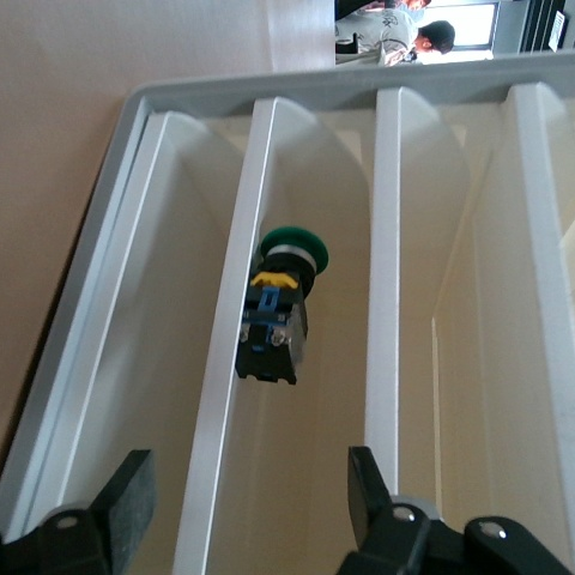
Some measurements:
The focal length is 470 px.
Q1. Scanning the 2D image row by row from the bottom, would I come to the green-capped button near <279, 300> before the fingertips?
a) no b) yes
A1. a

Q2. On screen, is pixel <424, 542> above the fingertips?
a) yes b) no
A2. b

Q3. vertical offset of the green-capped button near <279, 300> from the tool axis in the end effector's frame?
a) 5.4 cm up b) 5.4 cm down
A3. a

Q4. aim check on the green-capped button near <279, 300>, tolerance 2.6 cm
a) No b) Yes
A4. a

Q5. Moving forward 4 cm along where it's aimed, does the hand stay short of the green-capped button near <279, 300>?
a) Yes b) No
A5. a

